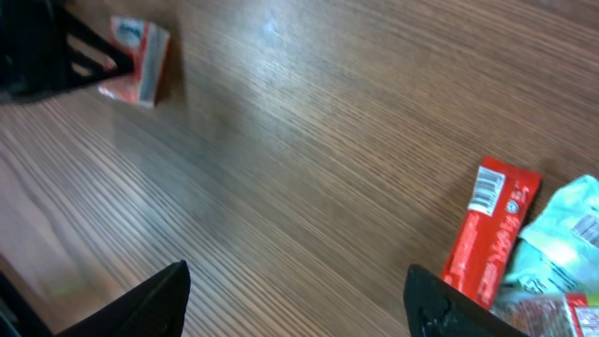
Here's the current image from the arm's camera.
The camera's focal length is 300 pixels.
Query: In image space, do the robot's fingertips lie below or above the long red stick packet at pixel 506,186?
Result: The robot's fingertips appear below the long red stick packet at pixel 506,186 in the photo.
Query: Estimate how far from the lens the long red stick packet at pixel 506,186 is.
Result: The long red stick packet at pixel 506,186 sits 19.3 cm from the camera.
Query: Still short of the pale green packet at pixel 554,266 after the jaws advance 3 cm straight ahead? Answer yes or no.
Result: yes
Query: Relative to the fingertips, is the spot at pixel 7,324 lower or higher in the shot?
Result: The spot at pixel 7,324 is lower in the shot.
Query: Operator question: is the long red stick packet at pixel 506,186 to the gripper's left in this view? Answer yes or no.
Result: no
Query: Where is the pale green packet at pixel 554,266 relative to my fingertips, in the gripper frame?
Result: Measured from the fingertips in gripper coordinates, the pale green packet at pixel 554,266 lies 14.9 cm to the right, 5.3 cm down and 6.4 cm forward.
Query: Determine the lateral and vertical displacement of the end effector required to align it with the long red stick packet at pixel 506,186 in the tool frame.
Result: The sideways and vertical offset from the gripper's axis to the long red stick packet at pixel 506,186 is 13.4 cm to the right and 2.0 cm down.
